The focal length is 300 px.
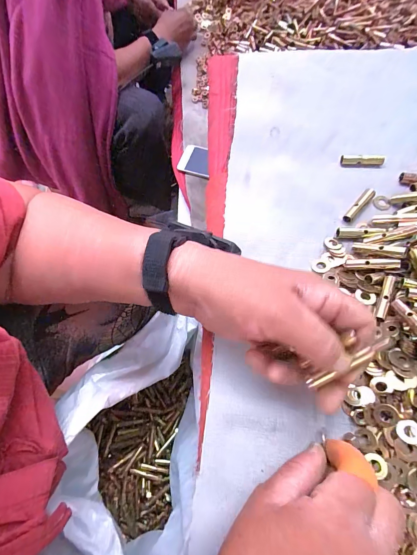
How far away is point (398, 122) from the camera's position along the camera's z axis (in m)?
0.369

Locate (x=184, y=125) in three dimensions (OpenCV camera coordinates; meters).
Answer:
(-0.053, -0.328, 0.659)

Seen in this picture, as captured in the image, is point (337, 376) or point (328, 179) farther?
point (328, 179)

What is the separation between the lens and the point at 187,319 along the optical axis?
0.492 meters

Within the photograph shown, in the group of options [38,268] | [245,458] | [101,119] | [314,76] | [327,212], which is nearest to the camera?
[245,458]

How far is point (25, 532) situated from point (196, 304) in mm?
201

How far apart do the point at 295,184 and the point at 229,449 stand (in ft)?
0.865

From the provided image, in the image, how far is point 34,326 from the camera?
0.305m

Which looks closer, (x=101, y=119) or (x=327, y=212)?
(x=327, y=212)

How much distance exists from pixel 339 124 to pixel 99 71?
1.699 feet

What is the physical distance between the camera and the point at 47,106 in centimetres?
68.0

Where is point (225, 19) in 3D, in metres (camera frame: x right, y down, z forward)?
(0.044, -0.677, 0.815)

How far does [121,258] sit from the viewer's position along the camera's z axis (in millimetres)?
228

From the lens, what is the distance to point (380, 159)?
336 mm

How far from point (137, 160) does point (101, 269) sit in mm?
576

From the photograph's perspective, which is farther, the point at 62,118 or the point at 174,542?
the point at 62,118

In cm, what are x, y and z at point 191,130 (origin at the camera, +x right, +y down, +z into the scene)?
(-3.8, -31.5, 65.4)

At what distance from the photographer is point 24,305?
0.293m

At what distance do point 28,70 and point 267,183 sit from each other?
0.631 metres

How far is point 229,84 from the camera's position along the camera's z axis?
1.248 ft

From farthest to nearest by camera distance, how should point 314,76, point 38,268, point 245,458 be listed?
point 314,76
point 38,268
point 245,458

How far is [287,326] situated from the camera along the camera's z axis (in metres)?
0.173

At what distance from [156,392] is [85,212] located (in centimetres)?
39.1
